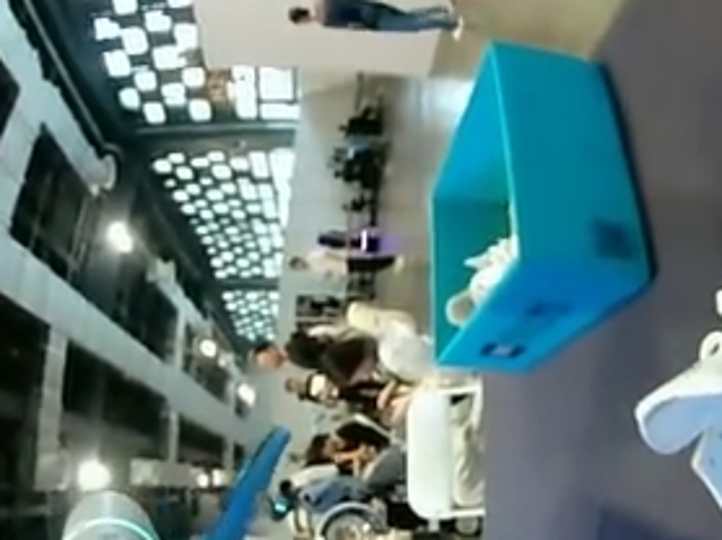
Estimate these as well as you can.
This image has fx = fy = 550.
Input: Pick the farther one: point x=414, y=81 or point x=676, y=478.
Output: point x=414, y=81
Input: Pick the farther one: point x=248, y=76 or point x=240, y=255.
Output: point x=240, y=255
Input: how far apart point x=357, y=146 and point x=144, y=445
Answer in feet. Roughly is fine.
Output: 17 feet
Input: Using depth, how far is point x=240, y=255 from point x=248, y=76 in feet? Roughly is fine.
Output: 9 feet
